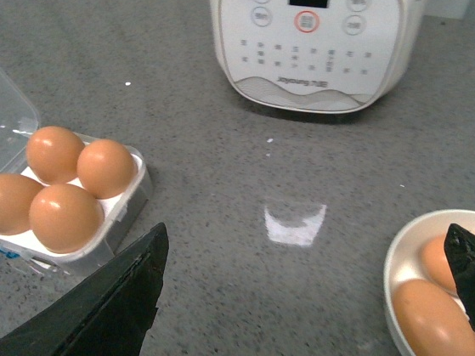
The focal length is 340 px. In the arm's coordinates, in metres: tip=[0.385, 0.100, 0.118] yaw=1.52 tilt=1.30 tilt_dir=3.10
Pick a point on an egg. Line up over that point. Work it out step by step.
Egg: at (19, 189)
Where the gripper would land: below the picture
Gap right in the picture ~ -0.188 m
Gap up in the picture ~ 0.094 m
Picture right, in the arm's axes = (cos(yaw), sin(yaw)) = (cos(1.52), sin(1.52)) = (0.051, 0.999)
Picture up, in the arm's axes = (-sin(yaw), cos(yaw)) = (-0.999, 0.051)
Move = gap right * picture right + gap up * picture up = -0.188 * (0.051, 0.999) + 0.094 * (-0.999, 0.051) = (-0.103, -0.183) m
Target = tip + move = (0.385, 0.100) + (-0.103, -0.183) = (0.282, -0.083) m
Distance to move = sqrt((-0.103)**2 + (-0.183)**2) = 0.210 m
Lined up before the move (within 0.02 m)? 0.210 >= 0.02, so no
